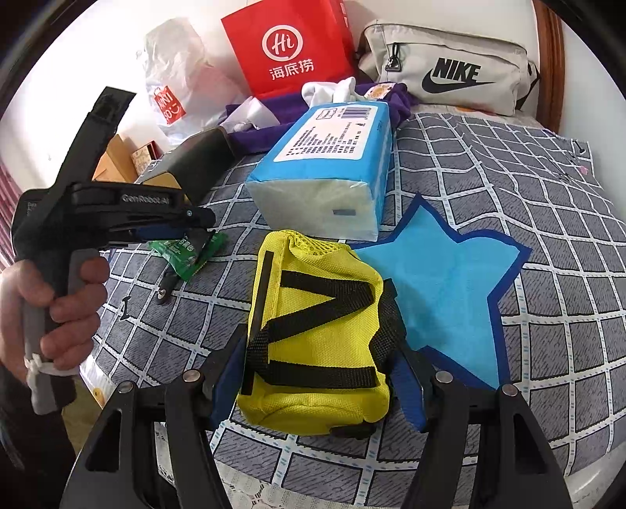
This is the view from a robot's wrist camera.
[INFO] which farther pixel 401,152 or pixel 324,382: pixel 401,152
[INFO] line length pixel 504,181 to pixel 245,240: 25 centimeters
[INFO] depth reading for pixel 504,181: 17 centimeters
